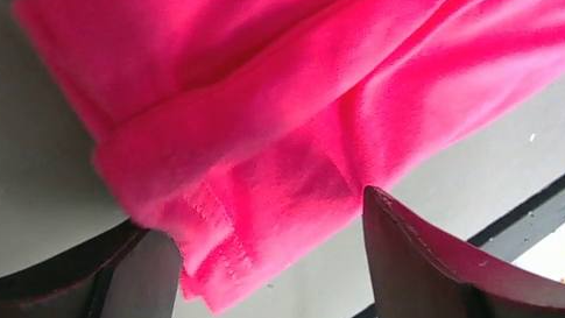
Is the pink-red t-shirt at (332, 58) left or right of the robot hand? right
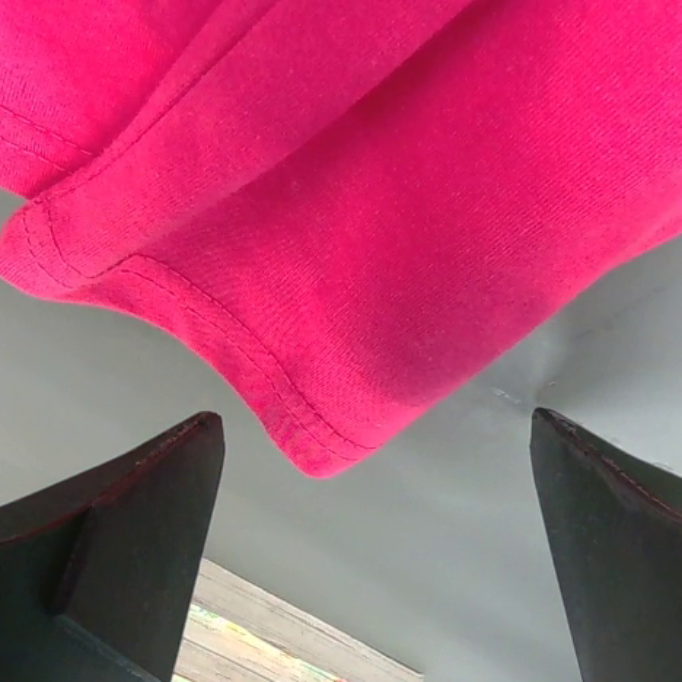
Is the shirt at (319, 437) left or right of the robot hand? left
